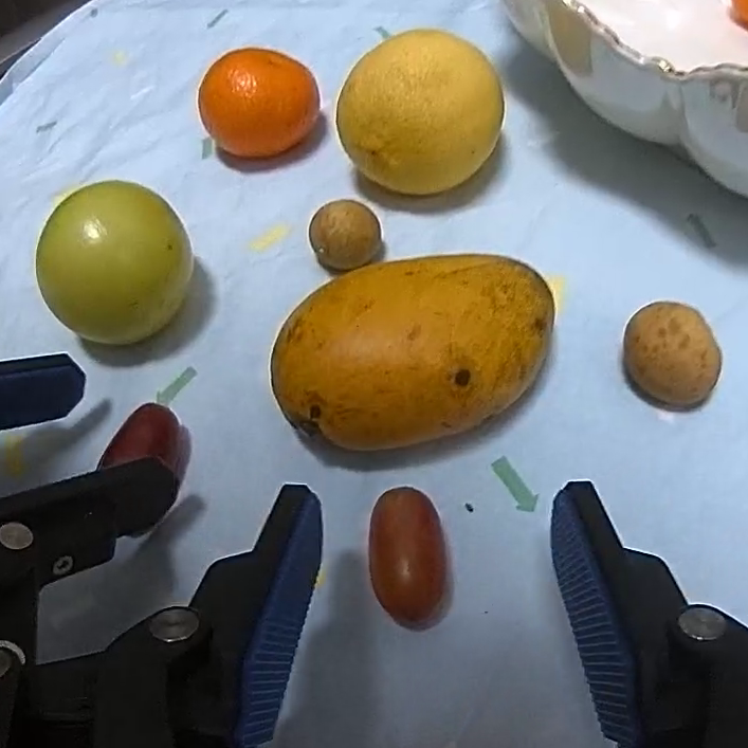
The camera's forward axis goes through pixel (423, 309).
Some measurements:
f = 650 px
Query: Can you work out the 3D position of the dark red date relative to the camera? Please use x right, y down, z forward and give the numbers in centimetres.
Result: (-7.2, 2.8, 15.1)
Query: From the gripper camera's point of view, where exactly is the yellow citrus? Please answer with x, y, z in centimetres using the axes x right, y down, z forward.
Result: (-0.4, -6.5, 18.9)
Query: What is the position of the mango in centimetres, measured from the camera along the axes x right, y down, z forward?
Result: (-0.4, 0.5, 14.3)
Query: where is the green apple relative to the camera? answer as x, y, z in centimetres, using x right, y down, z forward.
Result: (-8.5, -1.7, 15.9)
